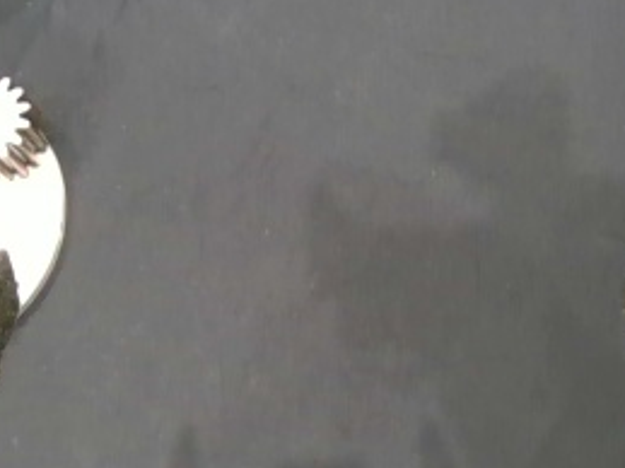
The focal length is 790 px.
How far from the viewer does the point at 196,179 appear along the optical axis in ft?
1.21

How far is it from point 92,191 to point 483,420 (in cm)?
20.7

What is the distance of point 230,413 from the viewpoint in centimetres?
34.0

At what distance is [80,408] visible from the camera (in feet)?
1.12

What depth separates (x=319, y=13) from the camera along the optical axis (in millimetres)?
393

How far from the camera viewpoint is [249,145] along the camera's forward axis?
0.37 m

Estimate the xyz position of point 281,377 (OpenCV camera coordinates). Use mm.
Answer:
(-15, 64, 345)

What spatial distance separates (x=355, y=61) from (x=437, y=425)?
17.5 centimetres

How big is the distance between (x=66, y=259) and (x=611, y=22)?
0.28 m

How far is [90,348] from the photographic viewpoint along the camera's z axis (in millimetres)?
348

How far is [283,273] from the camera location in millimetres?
357

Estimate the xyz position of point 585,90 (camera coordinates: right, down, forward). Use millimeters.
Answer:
(125, -65, 381)

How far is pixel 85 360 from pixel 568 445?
21.5 cm

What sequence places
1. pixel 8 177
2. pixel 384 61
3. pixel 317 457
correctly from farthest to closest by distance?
pixel 384 61 > pixel 8 177 > pixel 317 457

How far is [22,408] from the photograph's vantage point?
1.116 ft

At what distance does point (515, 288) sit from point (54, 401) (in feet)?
0.70

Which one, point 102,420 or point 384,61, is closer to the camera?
point 102,420

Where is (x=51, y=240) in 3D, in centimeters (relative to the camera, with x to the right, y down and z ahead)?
(-12.1, 0.3, 35.5)

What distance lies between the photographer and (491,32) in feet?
1.28

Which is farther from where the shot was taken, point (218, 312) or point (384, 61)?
point (384, 61)

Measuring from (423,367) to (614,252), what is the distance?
0.10 m

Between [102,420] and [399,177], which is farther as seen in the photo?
[399,177]

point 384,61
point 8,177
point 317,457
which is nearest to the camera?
point 317,457
